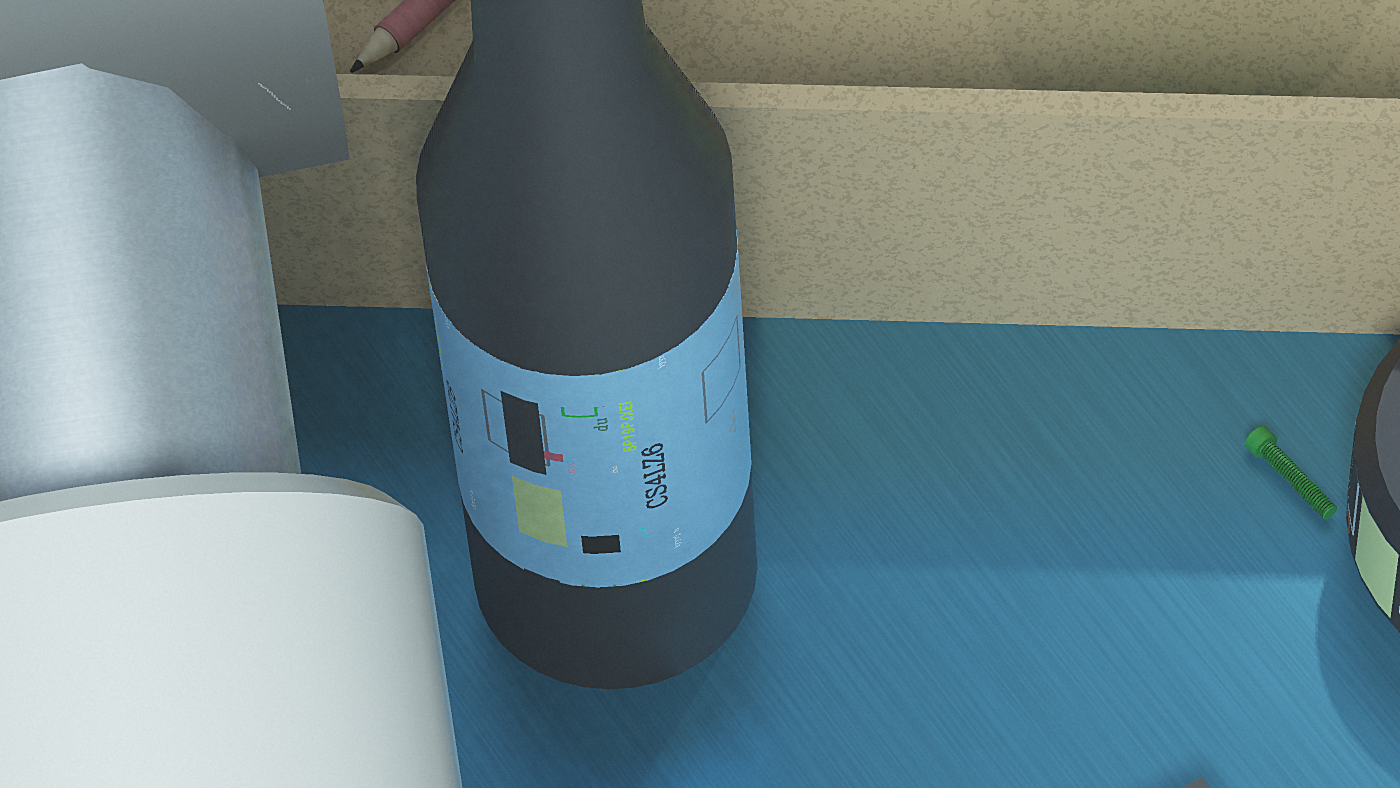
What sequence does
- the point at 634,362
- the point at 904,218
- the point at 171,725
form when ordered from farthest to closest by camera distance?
the point at 904,218 → the point at 634,362 → the point at 171,725

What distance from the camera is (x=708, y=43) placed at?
3.778 ft

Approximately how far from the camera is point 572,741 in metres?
1.054

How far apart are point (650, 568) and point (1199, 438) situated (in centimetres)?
13.6

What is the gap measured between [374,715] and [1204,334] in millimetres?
567

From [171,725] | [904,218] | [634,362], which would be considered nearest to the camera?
[171,725]

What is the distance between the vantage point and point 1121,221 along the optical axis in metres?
1.075

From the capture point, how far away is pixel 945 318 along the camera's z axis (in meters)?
1.108

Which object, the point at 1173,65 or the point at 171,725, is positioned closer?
the point at 171,725

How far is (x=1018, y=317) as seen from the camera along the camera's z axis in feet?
3.629

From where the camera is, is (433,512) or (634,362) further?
(433,512)

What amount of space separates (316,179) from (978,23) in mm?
165

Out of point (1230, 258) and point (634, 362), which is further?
point (1230, 258)

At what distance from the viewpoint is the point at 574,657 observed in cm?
105.2

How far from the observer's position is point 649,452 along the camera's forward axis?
991mm

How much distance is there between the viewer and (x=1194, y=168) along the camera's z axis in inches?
41.65

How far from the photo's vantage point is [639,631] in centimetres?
104.3

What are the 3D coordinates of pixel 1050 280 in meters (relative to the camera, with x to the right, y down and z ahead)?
(0.075, -0.024, 1.094)

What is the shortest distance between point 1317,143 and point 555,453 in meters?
0.177

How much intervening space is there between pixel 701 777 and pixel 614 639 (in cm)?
3.4

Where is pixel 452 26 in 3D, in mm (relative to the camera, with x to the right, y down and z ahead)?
(-56, -83, 1158)

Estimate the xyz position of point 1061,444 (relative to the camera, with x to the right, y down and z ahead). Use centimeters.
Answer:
(7.7, 1.1, 109.0)
